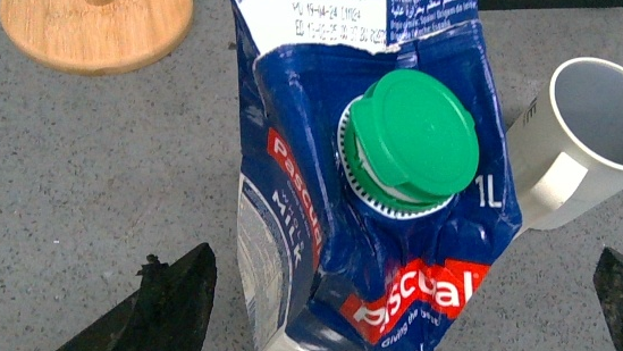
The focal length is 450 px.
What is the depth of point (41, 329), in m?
0.234
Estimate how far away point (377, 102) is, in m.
0.093
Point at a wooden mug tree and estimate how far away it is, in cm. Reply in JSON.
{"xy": [93, 7], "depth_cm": 33.1}
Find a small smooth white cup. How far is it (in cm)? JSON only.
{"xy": [598, 130], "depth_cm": 31.6}
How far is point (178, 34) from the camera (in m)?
0.339
